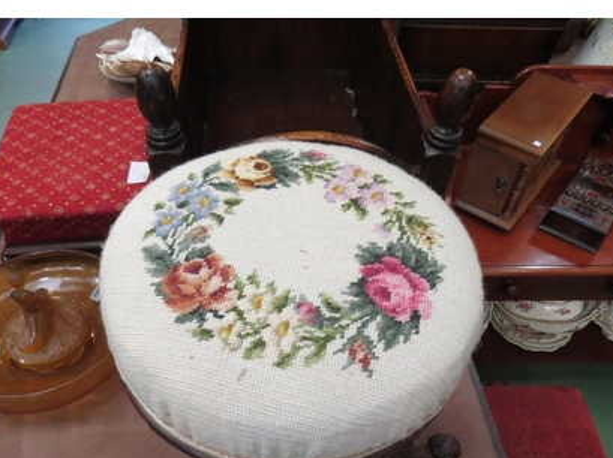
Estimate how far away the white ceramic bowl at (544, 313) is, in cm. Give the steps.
Edge pixels: (493, 310), (594, 310)
Physical span ~ 24.6 cm
Span in pixels = 594 - 493 = 101 px
Focal length ~ 530 px
Distance from the camera = focal length * physical span / span in pixels = 530 * 24.6 / 101 = 129.1 cm
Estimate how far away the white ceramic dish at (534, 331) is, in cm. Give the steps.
Edge pixels: (491, 314), (570, 338)
Physical span ~ 21.3 cm
Span in pixels = sqrt((570 - 491)**2 + (338 - 314)**2) = 83 px
Distance from the camera = focal length * physical span / span in pixels = 530 * 21.3 / 83 = 136.0 cm
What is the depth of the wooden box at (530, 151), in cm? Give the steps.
Edge pixels: (553, 76), (483, 220)
Physical span ~ 32.7 cm
Span in pixels = sqrt((553 - 483)**2 + (220 - 76)**2) = 160 px
Distance from the camera = focal length * physical span / span in pixels = 530 * 32.7 / 160 = 108.3 cm
